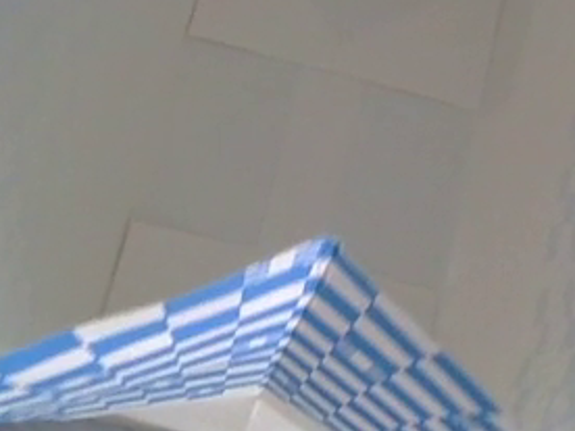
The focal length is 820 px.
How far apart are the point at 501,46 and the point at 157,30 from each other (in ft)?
0.575

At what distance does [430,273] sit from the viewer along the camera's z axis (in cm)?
39.0

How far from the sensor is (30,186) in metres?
0.393

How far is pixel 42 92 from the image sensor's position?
1.322ft

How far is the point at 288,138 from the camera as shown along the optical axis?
403 millimetres

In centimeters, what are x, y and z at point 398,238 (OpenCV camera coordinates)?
(5.4, 1.1, 39.4)

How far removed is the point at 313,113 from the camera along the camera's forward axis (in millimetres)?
406

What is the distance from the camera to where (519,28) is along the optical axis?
0.419 meters

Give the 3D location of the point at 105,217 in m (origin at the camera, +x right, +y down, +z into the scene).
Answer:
(-0.084, 0.001, 0.392)

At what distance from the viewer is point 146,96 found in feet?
1.329

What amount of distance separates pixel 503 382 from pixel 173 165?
0.187 m

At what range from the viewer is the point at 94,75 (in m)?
0.406

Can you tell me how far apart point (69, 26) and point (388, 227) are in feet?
0.603

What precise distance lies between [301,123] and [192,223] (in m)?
0.072

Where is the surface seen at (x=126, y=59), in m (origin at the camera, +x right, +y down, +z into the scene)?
(-0.078, -0.076, 0.409)

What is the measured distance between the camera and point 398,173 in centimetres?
40.1

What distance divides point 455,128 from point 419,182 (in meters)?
0.034

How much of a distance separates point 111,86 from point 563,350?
9.80 inches
